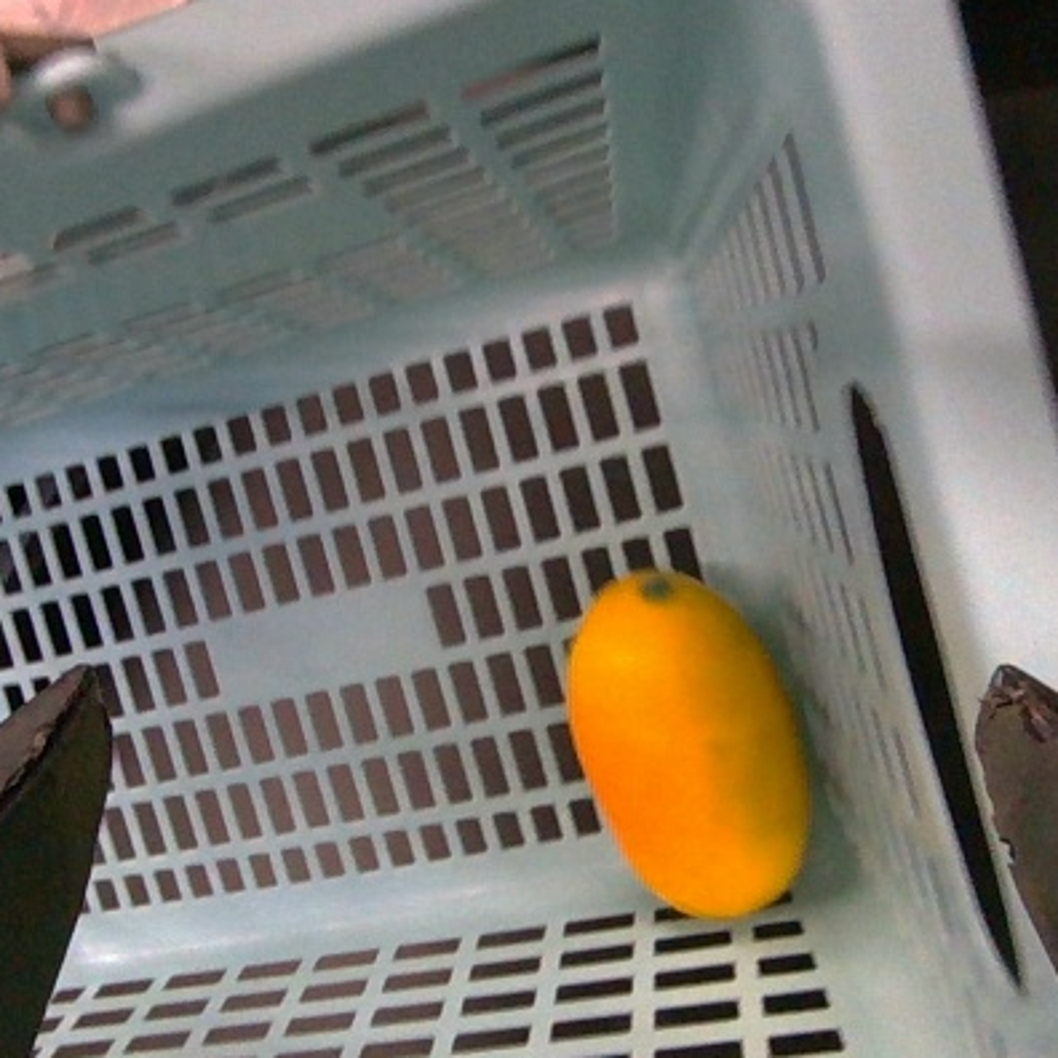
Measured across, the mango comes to 66mm.
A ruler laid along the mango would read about 105mm.
